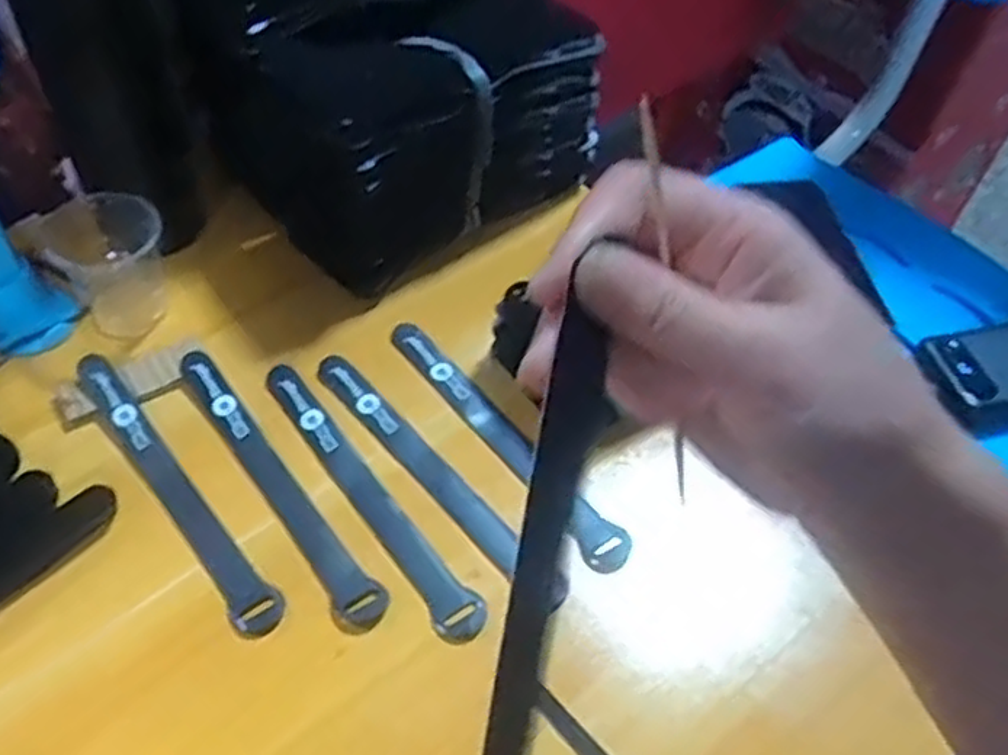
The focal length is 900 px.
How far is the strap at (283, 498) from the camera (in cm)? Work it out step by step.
Endpoints: (180, 366), (375, 624)
Actual span ≈ 17.4 cm
Span in the image = √((375 − 180)² + (624 − 366)²) = 323 px
Depth = focal length × actual span / span in the image = 900 × 17.4 / 323 = 48.5 cm
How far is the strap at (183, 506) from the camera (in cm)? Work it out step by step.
Endpoints: (88, 356), (271, 631)
Actual span ≈ 17.6 cm
Span in the image = √((271 − 88)² + (631 − 356)²) = 330 px
Depth = focal length × actual span / span in the image = 900 × 17.6 / 330 = 48.0 cm
